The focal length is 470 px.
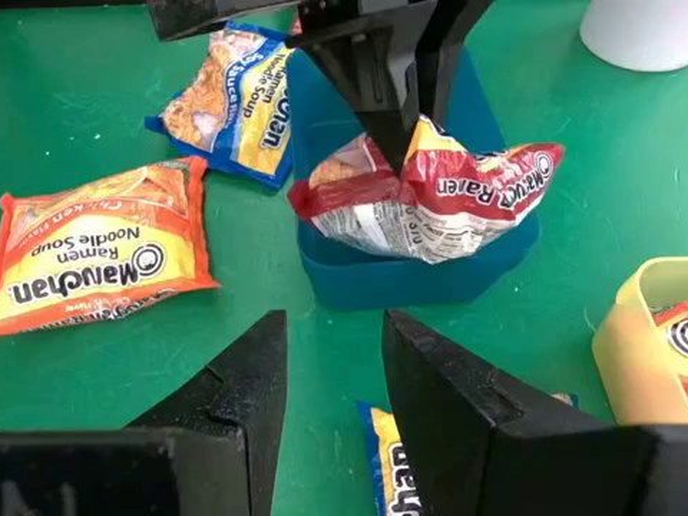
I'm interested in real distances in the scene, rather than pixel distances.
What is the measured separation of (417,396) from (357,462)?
183 mm

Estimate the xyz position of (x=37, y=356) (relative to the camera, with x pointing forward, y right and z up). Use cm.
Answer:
(27.5, -19.1, -6.1)

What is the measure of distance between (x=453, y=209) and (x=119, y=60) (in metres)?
0.394

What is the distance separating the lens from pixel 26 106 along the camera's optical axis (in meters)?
0.400

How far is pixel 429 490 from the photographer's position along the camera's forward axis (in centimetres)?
8.3

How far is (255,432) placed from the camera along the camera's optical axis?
6.4 cm

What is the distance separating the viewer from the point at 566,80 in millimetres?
419

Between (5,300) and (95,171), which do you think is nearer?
(5,300)

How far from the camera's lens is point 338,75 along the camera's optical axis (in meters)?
0.199

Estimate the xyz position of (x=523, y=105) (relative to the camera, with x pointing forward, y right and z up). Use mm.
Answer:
(402, 148, 127)

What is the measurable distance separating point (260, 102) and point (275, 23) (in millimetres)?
176

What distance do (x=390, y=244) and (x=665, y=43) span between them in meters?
0.346

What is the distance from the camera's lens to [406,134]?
0.198 m

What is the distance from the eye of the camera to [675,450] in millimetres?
39

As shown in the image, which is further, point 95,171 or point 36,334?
point 95,171

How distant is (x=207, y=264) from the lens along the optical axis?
296 mm

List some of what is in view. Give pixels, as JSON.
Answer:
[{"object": "blue bin", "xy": [419, 273]}]

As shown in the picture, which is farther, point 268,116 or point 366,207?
point 268,116
